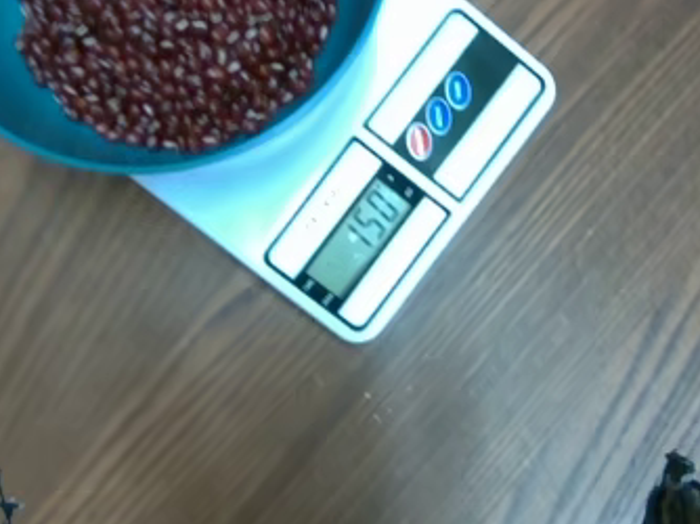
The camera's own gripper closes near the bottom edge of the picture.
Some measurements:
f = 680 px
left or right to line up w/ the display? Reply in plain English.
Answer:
Compared with the jaws, the display is off to the right.
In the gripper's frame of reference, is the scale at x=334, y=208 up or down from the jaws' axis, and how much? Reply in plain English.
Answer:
The up/down offset of the scale at x=334, y=208 from the tool axis, in the gripper's frame, is 4 cm down.
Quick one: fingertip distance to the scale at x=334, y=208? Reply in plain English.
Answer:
The distance separating the scale from the fingertips is 21 cm.
